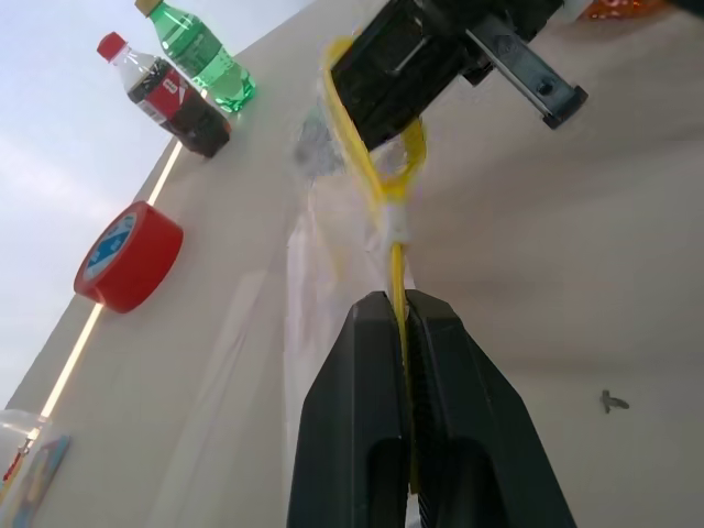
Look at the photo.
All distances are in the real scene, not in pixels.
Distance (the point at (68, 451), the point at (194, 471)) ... 0.178 meters
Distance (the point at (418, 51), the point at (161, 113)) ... 0.407 meters
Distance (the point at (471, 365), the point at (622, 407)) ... 0.080 meters
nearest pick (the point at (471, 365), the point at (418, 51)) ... the point at (471, 365)
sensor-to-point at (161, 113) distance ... 0.473 meters
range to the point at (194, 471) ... 0.231 meters
